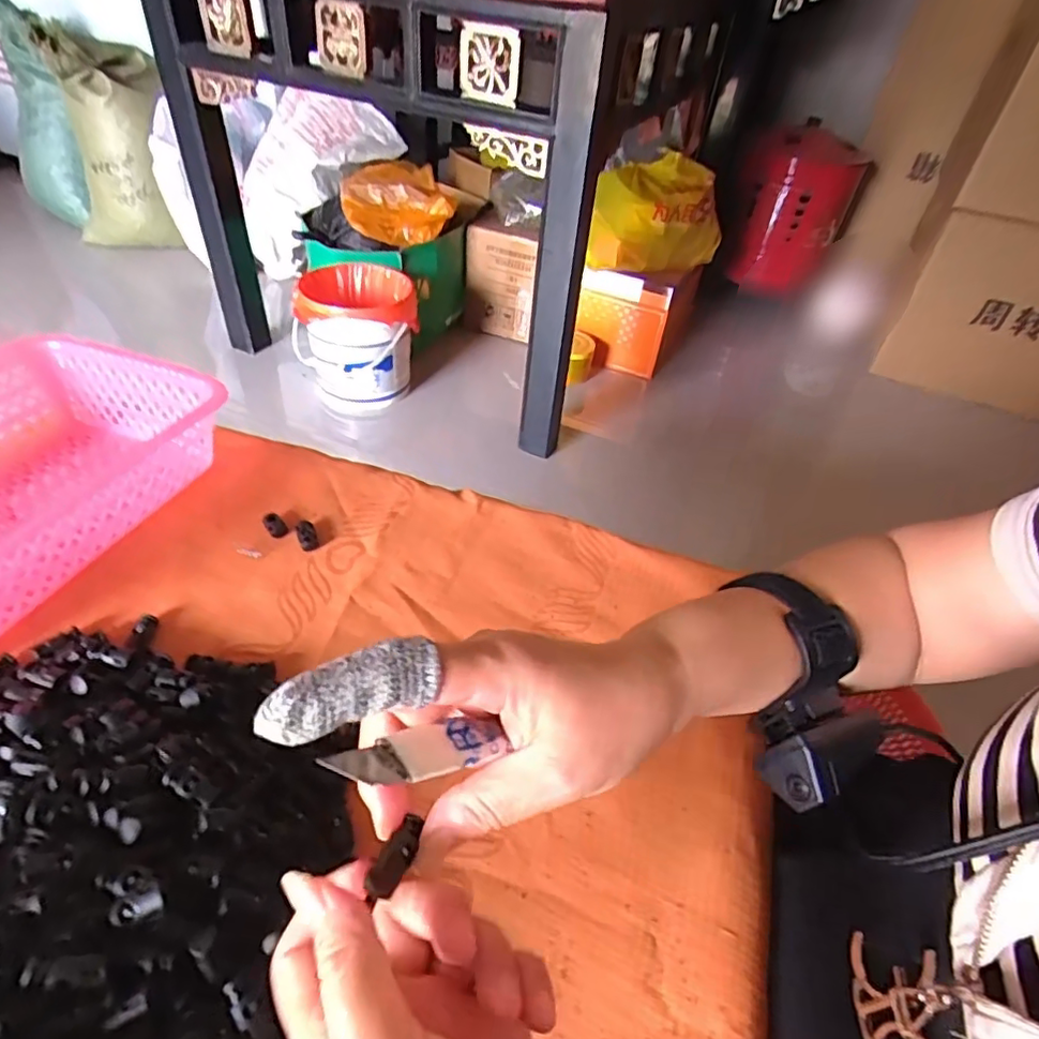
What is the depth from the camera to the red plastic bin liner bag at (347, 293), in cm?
146.9
